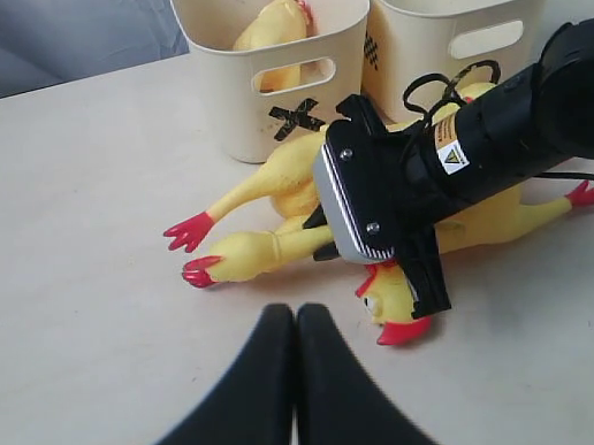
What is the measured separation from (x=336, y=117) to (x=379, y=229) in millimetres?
251

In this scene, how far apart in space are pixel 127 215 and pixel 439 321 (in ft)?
1.02

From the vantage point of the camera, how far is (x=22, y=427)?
1.395 feet

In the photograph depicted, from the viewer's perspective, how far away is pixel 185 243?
45.1 cm

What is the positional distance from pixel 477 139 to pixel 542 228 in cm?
23.2

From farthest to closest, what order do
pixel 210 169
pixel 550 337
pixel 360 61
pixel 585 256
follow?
pixel 210 169 → pixel 360 61 → pixel 585 256 → pixel 550 337

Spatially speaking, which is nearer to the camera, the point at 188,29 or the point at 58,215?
the point at 58,215

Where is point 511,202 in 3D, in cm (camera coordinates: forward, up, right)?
(45.4, 1.6, 17.1)

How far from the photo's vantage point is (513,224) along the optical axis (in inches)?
18.80

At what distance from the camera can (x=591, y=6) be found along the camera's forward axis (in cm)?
77.2

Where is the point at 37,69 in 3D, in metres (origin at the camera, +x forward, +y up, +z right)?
(0.949, 0.259, -0.439)

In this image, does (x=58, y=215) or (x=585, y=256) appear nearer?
(x=585, y=256)

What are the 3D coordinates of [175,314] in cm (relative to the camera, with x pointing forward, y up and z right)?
(48.0, -7.7, -10.2)

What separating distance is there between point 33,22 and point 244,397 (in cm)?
92.0

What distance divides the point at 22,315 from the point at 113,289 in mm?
76

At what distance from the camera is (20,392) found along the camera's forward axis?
443mm

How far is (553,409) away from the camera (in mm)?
412

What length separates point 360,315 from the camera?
469mm

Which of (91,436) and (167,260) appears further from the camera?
(167,260)

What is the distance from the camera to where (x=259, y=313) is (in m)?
0.48

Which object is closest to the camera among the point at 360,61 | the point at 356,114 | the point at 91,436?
the point at 356,114

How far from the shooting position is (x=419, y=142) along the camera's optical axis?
1.172 ft

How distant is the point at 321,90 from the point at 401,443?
1.613 feet
